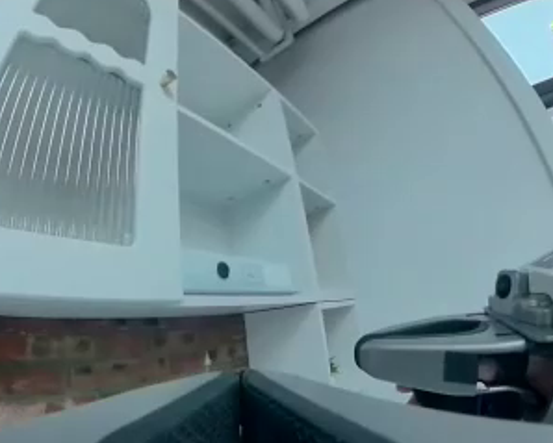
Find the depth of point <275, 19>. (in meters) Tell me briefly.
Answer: About 1.327 m.
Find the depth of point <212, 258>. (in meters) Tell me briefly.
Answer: About 0.416 m.
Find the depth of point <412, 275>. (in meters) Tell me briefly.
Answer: About 1.014 m.
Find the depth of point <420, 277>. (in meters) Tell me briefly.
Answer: About 0.999 m.
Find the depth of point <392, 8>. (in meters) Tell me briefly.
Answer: About 1.256 m.
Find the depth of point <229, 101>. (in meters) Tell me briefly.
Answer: About 0.891 m.
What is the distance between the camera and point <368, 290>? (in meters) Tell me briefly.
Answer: I'd estimate 1.093 m.
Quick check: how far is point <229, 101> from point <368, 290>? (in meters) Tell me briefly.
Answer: They're about 0.882 m apart.
